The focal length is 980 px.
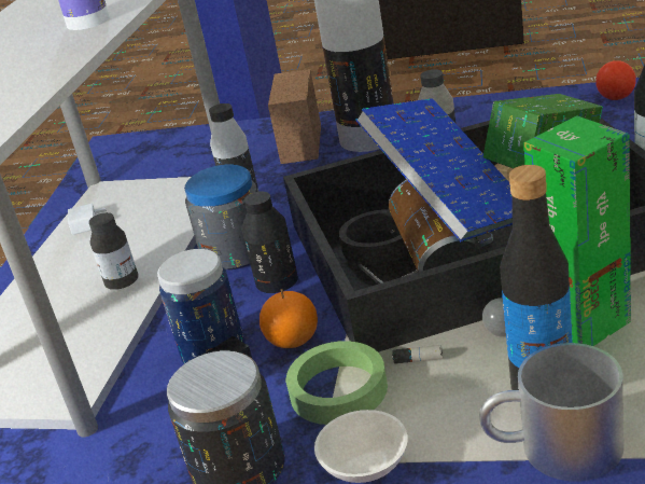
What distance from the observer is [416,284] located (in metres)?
0.995

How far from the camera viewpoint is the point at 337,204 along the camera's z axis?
126.3 centimetres

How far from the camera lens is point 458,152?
112.2cm

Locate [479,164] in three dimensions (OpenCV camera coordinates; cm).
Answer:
(18.1, -8.9, 112.6)

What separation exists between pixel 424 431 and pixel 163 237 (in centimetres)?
51.6

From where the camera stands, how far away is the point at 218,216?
1168 millimetres

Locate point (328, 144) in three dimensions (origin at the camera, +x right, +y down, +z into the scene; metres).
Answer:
(0.010, -0.145, 1.469)

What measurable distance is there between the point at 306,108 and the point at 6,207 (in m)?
0.610

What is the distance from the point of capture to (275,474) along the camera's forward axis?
2.900ft

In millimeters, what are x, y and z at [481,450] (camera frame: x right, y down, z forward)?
(143, 187, 879)

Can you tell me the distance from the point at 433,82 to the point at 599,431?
61.4cm

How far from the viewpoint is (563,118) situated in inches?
43.83

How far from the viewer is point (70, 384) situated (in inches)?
37.74

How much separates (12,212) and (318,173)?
0.459 metres

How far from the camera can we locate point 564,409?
78.9 centimetres

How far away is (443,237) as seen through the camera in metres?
1.041

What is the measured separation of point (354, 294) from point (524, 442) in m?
0.232
